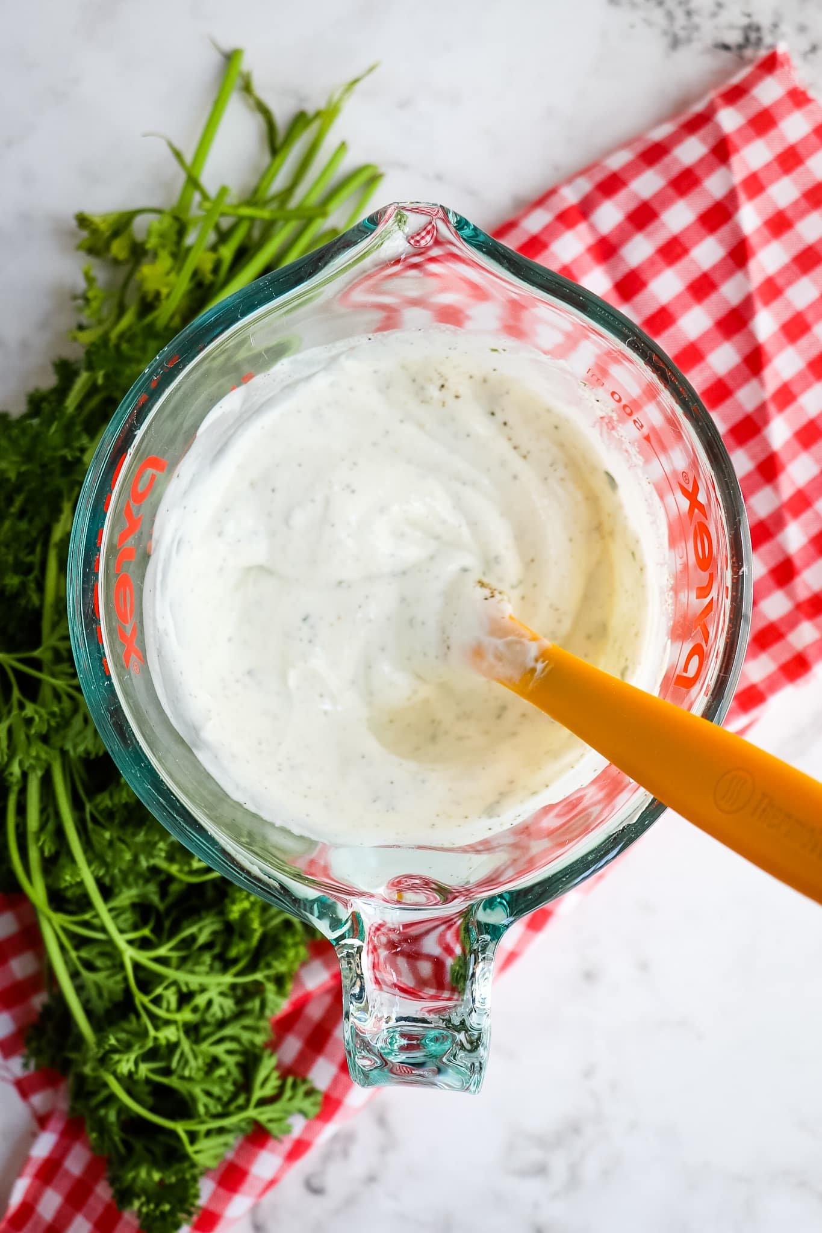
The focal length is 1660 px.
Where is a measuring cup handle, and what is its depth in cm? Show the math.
Position in the image: (415, 997)
Endpoints: (408, 909), (423, 1084)
Size in the image = sqrt((423 - 408)**2 + (1084 - 909)**2) = 176 px
Real size ~ 3.2 cm
Depth = focal length * real size / size in the image = 1660 * 3.2 / 176 = 30.2 cm
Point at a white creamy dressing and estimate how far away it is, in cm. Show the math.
Position in the image: (388, 587)
Endpoints: (233, 798), (544, 362)
Size in the image = sqrt((544 - 233)**2 + (798 - 362)**2) = 536 px
Real size ~ 10.8 cm
Depth = focal length * real size / size in the image = 1660 * 10.8 / 536 = 33.4 cm
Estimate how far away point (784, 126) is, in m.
0.399
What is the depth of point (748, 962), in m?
0.419
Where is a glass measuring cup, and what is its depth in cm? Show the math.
Position in the image: (499, 876)
Endpoints: (382, 1079), (426, 210)
Size in the image = sqrt((426 - 382)**2 + (1079 - 210)**2) = 870 px
Real size ~ 16.8 cm
Depth = focal length * real size / size in the image = 1660 * 16.8 / 870 = 32.1 cm
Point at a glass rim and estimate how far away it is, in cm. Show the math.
Position in the image: (264, 300)
Endpoints: (87, 689), (698, 398)
Size in the image = sqrt((698 - 87)**2 + (689 - 398)**2) = 677 px
Real size ~ 12.8 cm
Depth = focal length * real size / size in the image = 1660 * 12.8 / 677 = 31.4 cm
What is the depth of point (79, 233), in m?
0.410
